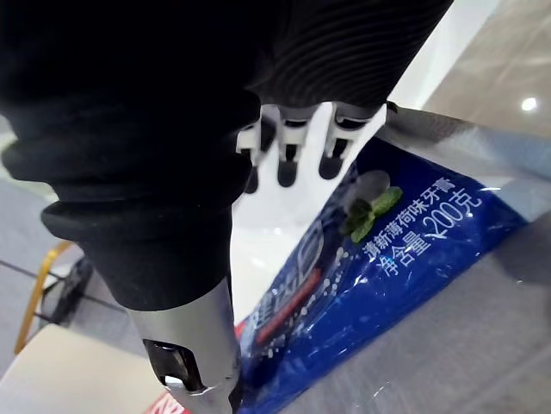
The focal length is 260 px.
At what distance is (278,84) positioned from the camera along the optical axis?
75 mm

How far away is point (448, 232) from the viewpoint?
71mm

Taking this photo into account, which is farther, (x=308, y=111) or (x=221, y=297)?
(x=308, y=111)

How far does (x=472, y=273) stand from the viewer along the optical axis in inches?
3.12

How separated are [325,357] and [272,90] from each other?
8.4cm

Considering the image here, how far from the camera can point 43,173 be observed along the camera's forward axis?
1.95 inches

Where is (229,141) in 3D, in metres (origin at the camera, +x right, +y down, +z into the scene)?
(-0.009, -0.017, 0.059)

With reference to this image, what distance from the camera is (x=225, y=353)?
0.275 feet

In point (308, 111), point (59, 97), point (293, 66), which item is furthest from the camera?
point (308, 111)

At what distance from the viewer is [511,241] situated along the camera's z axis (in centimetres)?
7.1

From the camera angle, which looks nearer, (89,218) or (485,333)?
(89,218)

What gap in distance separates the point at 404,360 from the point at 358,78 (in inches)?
3.59

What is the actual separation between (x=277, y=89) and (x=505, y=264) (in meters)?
0.082

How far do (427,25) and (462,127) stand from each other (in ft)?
0.128

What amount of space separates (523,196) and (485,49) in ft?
0.817

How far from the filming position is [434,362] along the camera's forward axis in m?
0.081

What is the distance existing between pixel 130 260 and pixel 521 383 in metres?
0.104

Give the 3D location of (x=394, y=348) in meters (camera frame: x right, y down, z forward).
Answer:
(0.044, 0.045, 0.090)

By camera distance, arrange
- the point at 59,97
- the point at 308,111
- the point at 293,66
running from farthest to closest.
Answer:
1. the point at 308,111
2. the point at 293,66
3. the point at 59,97

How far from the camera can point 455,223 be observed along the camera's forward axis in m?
0.070

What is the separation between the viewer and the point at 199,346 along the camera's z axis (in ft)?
0.249

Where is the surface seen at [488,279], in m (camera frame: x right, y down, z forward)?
(0.064, 0.018, 0.076)

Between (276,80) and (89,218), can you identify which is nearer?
(89,218)
